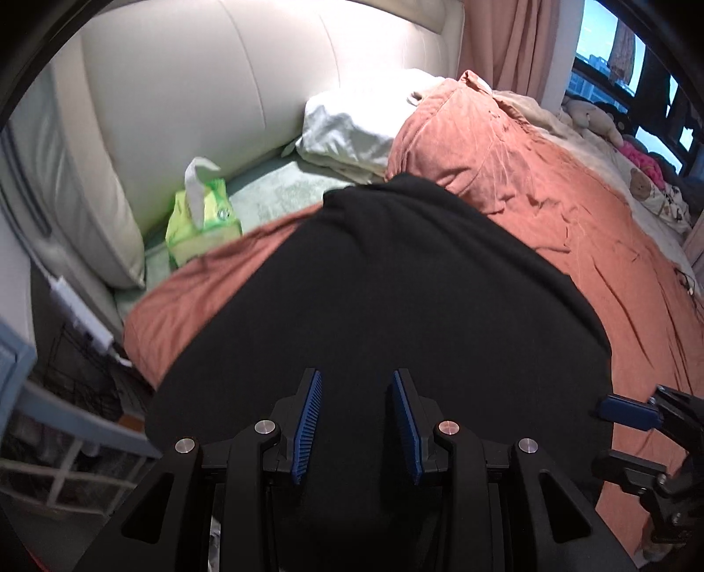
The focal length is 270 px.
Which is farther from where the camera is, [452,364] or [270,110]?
[270,110]

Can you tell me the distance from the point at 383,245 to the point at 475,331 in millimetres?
89

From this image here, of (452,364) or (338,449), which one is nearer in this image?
(338,449)

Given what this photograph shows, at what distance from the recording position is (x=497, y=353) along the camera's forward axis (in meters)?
0.150

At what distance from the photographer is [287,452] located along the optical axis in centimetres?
6.8

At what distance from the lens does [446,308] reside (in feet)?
0.545

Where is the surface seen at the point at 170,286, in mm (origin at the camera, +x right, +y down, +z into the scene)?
(-211, -21, 258)

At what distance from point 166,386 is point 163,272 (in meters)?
0.226

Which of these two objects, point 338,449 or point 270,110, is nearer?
point 338,449

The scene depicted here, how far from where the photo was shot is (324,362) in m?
0.146

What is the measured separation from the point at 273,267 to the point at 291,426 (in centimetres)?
12.8

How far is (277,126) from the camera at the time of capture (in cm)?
38.2

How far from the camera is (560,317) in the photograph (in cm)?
16.2

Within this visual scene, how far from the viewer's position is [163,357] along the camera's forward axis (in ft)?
0.694

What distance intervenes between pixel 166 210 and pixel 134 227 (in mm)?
70

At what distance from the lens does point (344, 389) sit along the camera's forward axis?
0.449ft

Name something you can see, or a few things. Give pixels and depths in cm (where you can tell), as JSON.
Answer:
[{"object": "black garment", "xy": [379, 286], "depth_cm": 17.5}, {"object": "green tissue pack", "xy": [200, 220], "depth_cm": 24.9}, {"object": "orange blanket", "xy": [572, 211], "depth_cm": 45.6}, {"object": "white pillow", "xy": [352, 128], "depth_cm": 38.4}, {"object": "shelf", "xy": [53, 440]}, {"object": "cream headboard", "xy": [198, 88]}]

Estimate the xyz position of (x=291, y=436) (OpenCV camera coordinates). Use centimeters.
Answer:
(-1.9, 4.0, 7.4)
